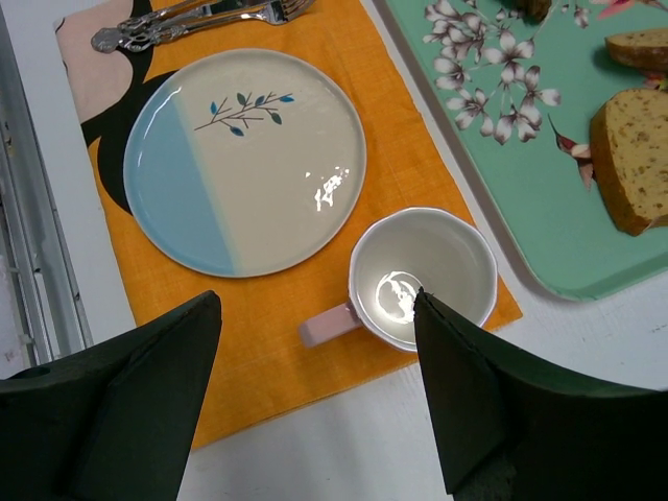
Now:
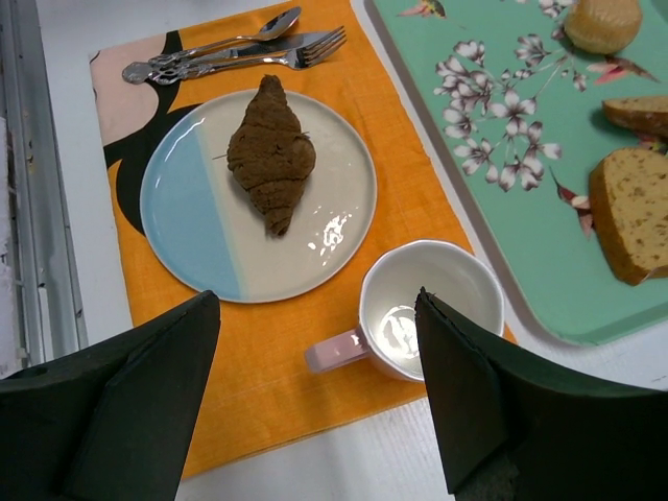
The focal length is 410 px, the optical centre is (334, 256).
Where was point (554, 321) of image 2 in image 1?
[553, 277]
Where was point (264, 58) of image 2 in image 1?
[241, 15]
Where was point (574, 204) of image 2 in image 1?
[574, 153]
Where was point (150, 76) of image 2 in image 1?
[121, 43]
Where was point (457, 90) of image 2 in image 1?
[448, 36]
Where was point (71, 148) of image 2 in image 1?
[48, 128]
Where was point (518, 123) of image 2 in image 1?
[514, 69]
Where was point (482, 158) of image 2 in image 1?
[477, 110]
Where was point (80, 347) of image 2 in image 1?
[81, 330]
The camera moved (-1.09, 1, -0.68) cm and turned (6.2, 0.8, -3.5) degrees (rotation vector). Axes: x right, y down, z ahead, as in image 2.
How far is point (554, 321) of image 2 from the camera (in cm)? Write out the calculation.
Match in image 1: (553, 277)
Lens distortion: small
Without the rotation = (553, 277) rotated by (-6.2, -0.8, 3.5) degrees = (545, 335)
Shift in y = 335 - 321 = 14 px
Pixels from centre = 335 - 256 = 79 px
Depth = (focal length * move down - pixels from centre * move ahead) / shift = (410 * 1 - 79 * (-0.68)) / 14 = (410 - (-53.72)) / 14 = 463.72 / 14 = 33.1 cm
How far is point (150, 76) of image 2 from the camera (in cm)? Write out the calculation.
Match in image 1: (121, 43)
Lens distortion: small
Without the rotation = (121, 43) rotated by (-6.2, -0.8, 3.5) degrees = (136, 83)
Shift in x = 136 - 150 = -14 px
Pixels from centre = 136 - 334 = -198 px
Depth = (focal length * move right - pixels from centre * move ahead) / shift = (410 * (-1.09) - (-198) * (-0.68)) / (-14) = (-446.9 - 134.64) / (-14) = -581.54 / (-14) = 41.5 cm
